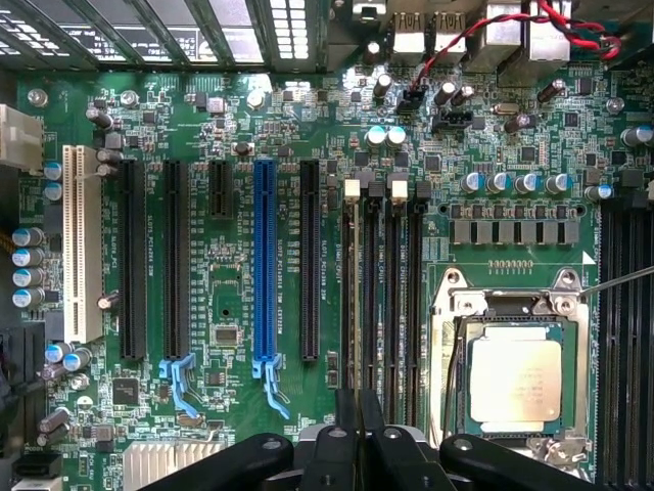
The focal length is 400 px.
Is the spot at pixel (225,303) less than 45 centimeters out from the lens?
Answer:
Yes
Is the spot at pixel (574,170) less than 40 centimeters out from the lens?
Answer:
Yes
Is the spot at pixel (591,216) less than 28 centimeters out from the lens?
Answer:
Yes
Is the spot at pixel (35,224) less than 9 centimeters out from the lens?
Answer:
No
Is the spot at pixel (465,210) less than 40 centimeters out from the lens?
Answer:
Yes
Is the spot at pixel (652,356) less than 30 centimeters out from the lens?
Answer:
Yes
